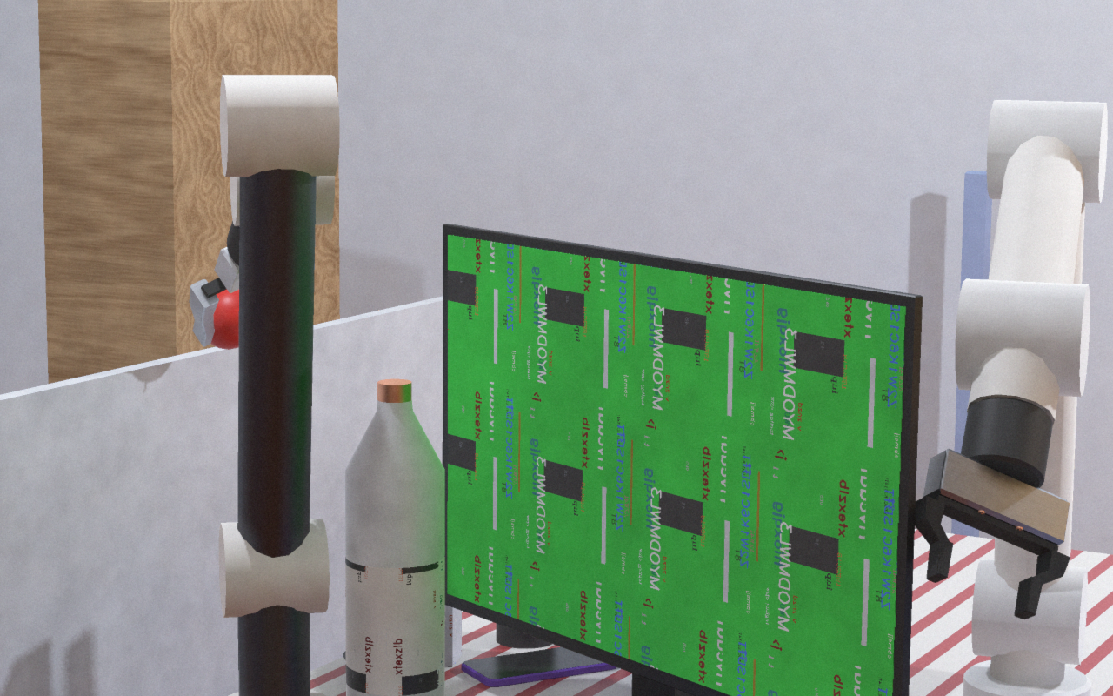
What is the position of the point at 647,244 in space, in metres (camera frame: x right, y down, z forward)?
(0.177, -0.201, 4.516)

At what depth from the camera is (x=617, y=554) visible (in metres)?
1.979

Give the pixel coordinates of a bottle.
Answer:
(395, 555)

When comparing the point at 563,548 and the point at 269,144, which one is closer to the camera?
the point at 269,144

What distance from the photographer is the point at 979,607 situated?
2.083m

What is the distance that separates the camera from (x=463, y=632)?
2.365 m

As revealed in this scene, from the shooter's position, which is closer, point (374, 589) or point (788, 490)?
point (788, 490)

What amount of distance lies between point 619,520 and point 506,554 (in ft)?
0.552

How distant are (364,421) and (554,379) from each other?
2.441 feet

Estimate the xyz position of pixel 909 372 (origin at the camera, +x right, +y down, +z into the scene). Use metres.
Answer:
(0.258, 0.018, 1.698)

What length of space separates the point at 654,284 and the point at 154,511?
0.732 meters

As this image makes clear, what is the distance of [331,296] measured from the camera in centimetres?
359.7

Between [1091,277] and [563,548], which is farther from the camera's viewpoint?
[1091,277]

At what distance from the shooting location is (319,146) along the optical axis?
1825 mm

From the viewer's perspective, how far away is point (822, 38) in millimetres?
4389

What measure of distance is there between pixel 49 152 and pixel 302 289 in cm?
155.8

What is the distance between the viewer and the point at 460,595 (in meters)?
2.164

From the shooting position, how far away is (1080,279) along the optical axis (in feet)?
6.671
